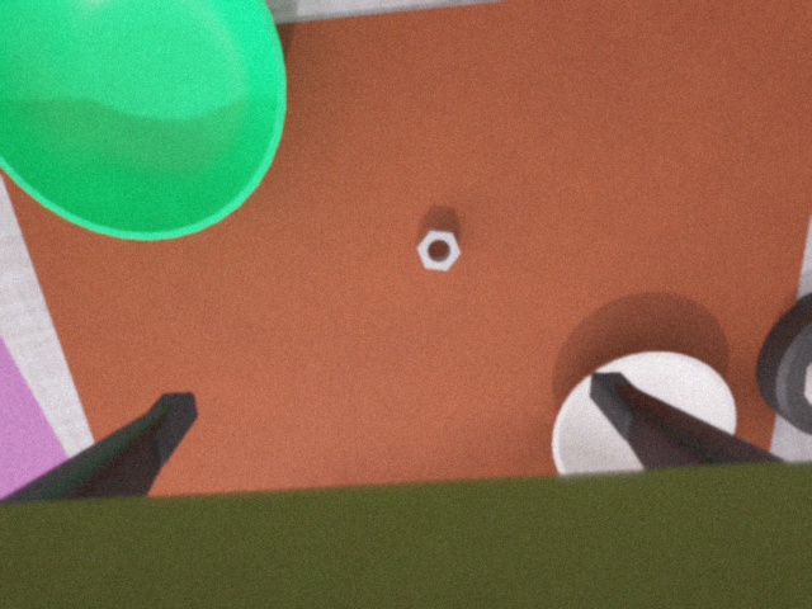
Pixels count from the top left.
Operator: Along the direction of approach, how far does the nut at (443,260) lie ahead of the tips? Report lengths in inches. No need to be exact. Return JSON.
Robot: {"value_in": 6}
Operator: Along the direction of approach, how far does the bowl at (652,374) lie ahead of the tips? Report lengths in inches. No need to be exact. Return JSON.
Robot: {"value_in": 6}
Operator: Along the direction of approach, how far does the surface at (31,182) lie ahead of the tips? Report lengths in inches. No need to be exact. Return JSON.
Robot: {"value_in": 5}
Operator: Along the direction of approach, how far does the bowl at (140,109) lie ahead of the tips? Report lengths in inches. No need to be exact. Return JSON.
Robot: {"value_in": 6}
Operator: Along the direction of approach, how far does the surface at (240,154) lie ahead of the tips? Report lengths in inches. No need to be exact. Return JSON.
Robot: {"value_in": 6}
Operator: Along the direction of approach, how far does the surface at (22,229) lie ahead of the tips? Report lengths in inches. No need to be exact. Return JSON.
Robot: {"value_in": 6}
